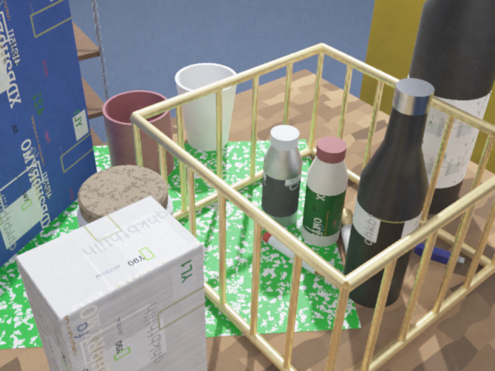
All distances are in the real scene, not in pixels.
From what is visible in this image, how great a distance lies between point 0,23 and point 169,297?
0.996ft

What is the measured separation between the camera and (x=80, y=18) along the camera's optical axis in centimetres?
288.1

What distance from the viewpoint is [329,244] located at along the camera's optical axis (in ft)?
2.149

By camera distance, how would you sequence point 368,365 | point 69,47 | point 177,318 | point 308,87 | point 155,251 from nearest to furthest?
point 155,251 → point 177,318 → point 368,365 → point 69,47 → point 308,87

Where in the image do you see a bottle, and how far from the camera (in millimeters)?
[281, 175], 632 millimeters

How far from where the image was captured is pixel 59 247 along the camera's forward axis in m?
0.387

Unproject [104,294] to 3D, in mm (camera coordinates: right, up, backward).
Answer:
(-87, -66, -356)

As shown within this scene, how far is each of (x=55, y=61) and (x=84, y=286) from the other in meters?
0.323

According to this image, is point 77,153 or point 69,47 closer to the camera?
point 69,47

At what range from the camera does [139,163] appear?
596 millimetres

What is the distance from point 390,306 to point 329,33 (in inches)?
94.09

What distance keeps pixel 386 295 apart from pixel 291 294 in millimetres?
72

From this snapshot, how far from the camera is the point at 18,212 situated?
2.028ft

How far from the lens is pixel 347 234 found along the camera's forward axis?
0.646m

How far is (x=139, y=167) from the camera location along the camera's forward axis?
1.669ft

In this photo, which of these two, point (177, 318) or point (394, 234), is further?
point (394, 234)

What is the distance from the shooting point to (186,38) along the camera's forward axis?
273.4 cm

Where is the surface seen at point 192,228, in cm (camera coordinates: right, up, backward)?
(-5.1, -4.0, -55.6)
